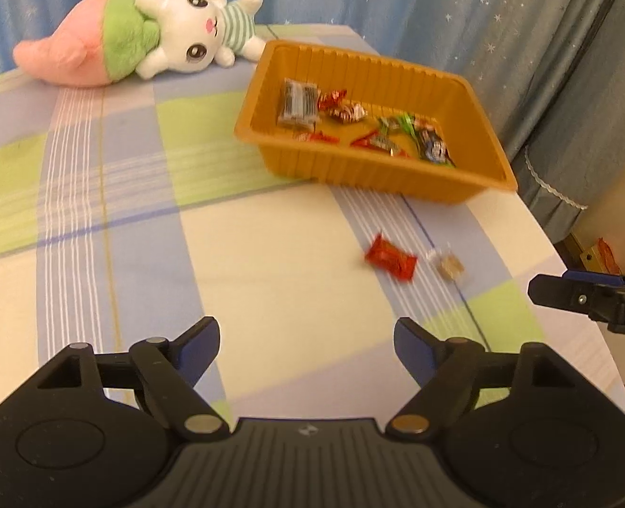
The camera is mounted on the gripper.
How far does the spot at (520, 130) lie from the point of view of this shot? Use centimeters. 112.6 centimeters
Is the spot at (117, 379) nearer the camera than the spot at (13, 280), or is it the reverse? the spot at (117, 379)
How far are the spot at (566, 169) and the spot at (520, 130) from each other? Use centimeters. 23.7 centimeters
